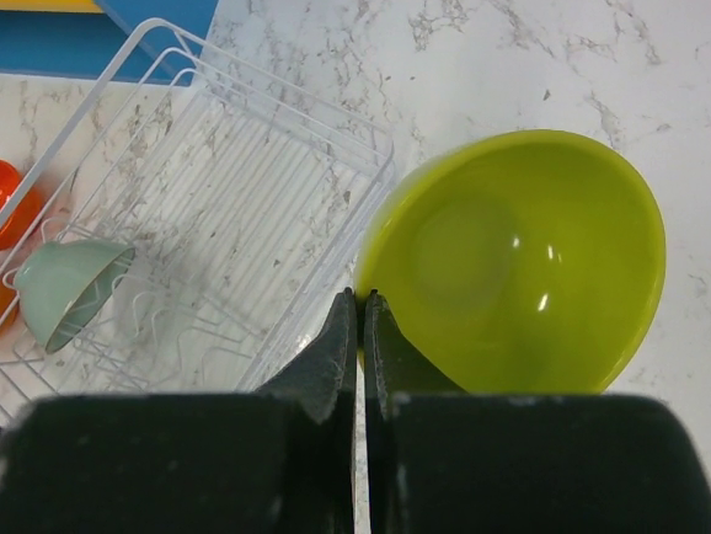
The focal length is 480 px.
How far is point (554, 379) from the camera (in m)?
0.18
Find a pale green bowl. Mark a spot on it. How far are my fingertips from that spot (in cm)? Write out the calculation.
Where the fingertips would meet: pixel (363, 307), depth: about 14.9 cm
Pale green bowl: pixel (70, 295), depth: about 40.3 cm
Forward = object depth - fingertip depth = 40.3 - 14.9 = 25.4 cm
Right of the fingertips: about -25.0 cm
Down from the fingertips: about 2.7 cm
Total distance = sqrt(forward^2 + right^2 + down^2) = sqrt(25.4^2 + (-25.0)^2 + 2.7^2) = 35.7 cm
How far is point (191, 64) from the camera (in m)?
0.59
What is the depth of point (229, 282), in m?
0.51
